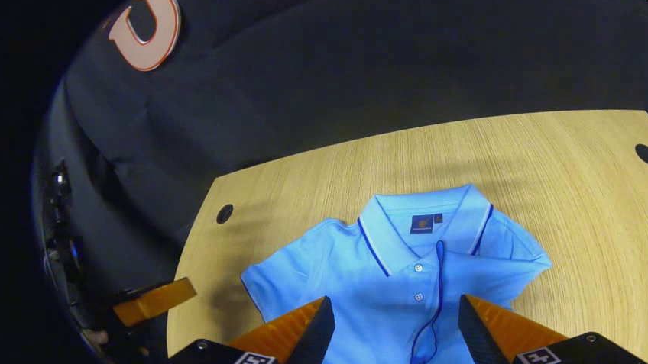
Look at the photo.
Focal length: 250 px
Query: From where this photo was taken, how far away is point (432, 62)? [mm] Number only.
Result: 279
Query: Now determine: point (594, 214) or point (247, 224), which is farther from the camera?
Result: point (247, 224)
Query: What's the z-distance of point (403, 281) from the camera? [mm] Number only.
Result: 246
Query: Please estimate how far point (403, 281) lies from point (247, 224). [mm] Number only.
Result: 323
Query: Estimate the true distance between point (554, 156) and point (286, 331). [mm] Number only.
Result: 404
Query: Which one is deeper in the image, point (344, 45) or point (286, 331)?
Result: point (344, 45)
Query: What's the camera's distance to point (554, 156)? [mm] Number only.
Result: 240
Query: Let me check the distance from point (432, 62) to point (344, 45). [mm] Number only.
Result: 124
